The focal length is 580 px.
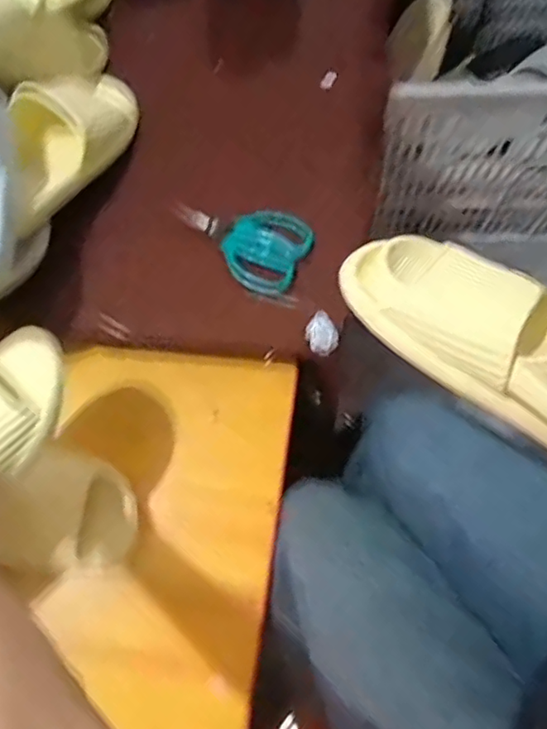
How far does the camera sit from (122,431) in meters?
0.592

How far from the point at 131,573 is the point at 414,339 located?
348mm

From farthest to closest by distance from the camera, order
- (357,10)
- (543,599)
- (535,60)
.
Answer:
(535,60), (357,10), (543,599)

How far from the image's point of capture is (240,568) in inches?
22.16

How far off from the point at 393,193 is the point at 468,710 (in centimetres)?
84.3

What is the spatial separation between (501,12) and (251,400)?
1120 millimetres

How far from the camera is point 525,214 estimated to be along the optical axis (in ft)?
3.828

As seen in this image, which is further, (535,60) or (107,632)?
(535,60)

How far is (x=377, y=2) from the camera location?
100.6 cm

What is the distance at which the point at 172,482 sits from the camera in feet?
1.892

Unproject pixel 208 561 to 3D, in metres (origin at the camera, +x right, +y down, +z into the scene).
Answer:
(-0.063, 0.189, 0.561)

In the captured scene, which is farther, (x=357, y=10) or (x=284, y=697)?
(x=357, y=10)

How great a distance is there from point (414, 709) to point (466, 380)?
10.30 inches

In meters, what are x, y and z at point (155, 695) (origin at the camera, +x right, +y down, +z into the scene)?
(-0.104, 0.292, 0.518)

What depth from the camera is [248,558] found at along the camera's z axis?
1.853 feet

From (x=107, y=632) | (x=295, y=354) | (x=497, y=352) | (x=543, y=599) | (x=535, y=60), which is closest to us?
(x=497, y=352)

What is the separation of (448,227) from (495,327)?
88.8 cm

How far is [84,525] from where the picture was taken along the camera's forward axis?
1.767ft

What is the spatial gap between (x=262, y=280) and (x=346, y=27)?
0.635 metres

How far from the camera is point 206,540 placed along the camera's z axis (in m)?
0.564

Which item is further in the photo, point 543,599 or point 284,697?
point 284,697

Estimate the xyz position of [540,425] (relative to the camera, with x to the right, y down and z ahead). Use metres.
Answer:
(0.173, 0.039, 0.382)

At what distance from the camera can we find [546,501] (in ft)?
1.652
